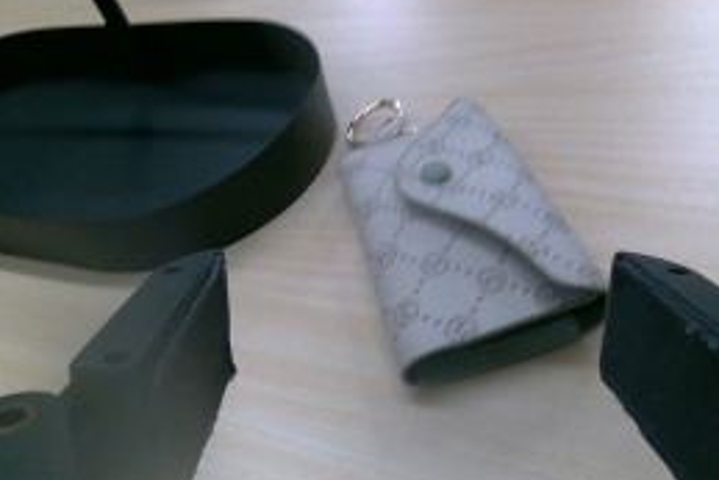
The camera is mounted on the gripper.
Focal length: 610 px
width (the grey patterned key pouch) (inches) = 2.4
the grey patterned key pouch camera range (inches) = 7.1
